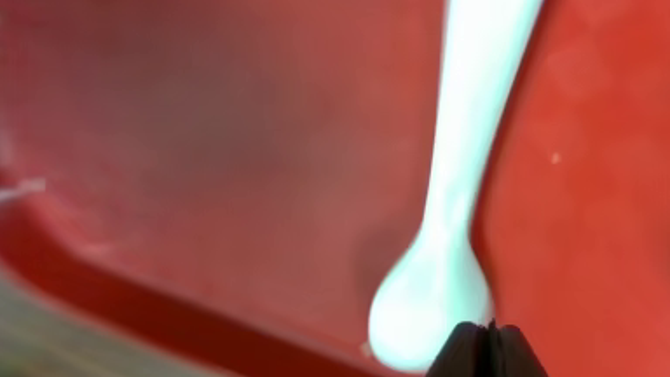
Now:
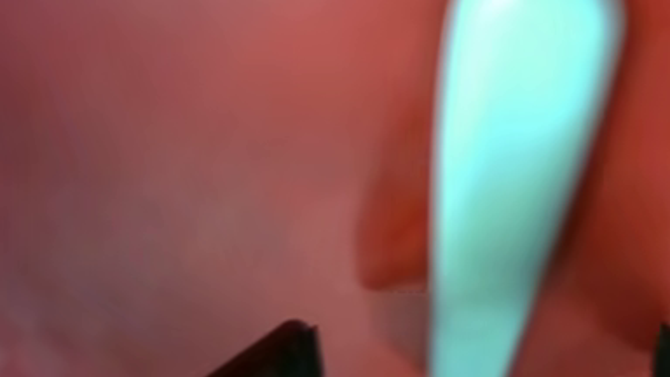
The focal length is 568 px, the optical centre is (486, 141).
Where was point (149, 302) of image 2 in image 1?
[219, 52]
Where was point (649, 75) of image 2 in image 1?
out of view
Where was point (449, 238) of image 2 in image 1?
[455, 10]
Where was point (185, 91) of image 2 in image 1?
out of view
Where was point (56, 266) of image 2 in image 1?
[154, 12]
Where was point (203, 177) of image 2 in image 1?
out of view
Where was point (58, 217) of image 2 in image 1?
out of view
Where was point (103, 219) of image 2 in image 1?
out of view
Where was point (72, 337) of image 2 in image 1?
[154, 77]
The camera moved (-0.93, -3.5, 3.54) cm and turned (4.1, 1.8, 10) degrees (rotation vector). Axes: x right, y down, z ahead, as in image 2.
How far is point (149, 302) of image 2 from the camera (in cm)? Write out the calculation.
Same point in image 1: (219, 52)
Lens distortion: small
With the camera's turn undone = (219, 52) rotated by (-4.1, -1.8, -10) degrees = (191, 142)
Disparity in y = 142 − 302 = -160 px
Pixels from centre = 142 − 141 = 1 px
Depth = (focal length × move down − pixels from centre × move ahead) ÷ disparity = (568 × (-3.5) − 1 × 3.54) ÷ (-160) = (-1988 − 3.54) ÷ (-160) = -1991.54 ÷ (-160) = 12.4 cm
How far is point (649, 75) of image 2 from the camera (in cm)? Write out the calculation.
Same point in image 1: out of view, so can't triangulate
Depth ≈ 8.4 cm
